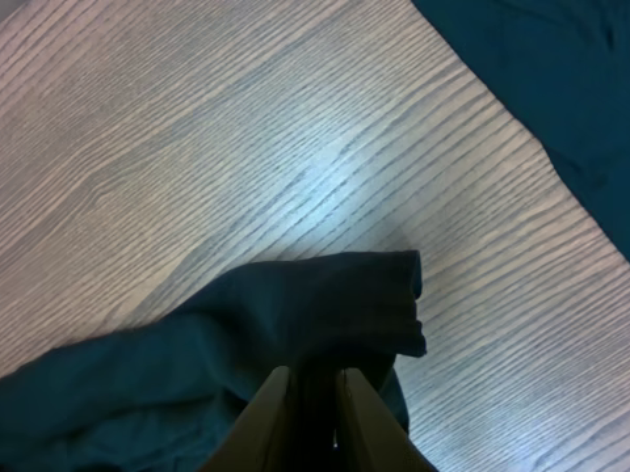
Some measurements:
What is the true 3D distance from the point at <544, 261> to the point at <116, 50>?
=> I'd say 37.8 cm.
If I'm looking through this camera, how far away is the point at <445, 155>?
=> Estimated at 32.2 cm.
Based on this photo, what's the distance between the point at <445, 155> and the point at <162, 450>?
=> That's roughly 32.9 cm.
